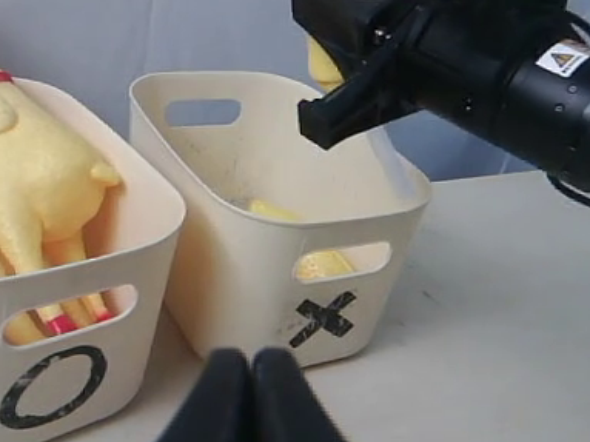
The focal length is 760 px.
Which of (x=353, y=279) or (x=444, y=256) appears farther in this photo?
(x=444, y=256)

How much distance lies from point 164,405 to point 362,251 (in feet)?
0.563

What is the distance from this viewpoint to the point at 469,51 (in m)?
0.378

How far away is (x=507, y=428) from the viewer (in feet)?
1.879

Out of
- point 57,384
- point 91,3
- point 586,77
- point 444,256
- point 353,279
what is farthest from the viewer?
point 444,256

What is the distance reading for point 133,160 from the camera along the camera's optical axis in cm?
50.2

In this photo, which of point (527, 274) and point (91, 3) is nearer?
point (91, 3)

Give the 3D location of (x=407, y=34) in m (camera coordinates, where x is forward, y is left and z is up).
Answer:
(0.397, -0.058, 0.097)

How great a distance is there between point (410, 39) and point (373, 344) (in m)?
0.298

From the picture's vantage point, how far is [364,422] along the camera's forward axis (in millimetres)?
544

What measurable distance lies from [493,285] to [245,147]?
26.9cm

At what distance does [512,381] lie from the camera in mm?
621

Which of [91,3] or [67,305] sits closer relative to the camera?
[67,305]

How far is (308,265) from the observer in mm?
533

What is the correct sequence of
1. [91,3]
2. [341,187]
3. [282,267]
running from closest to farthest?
1. [282,267]
2. [341,187]
3. [91,3]

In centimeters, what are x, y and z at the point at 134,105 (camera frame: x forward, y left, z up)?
(57.2, 12.3, 8.9)

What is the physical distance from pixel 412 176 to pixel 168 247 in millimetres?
213

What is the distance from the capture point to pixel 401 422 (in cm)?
55.2

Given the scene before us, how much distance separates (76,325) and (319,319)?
0.165 meters

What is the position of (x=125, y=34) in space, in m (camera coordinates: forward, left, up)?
(0.746, 0.169, 0.187)

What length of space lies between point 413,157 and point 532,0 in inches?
26.38

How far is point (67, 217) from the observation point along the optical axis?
497mm

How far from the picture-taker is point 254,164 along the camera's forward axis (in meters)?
0.718
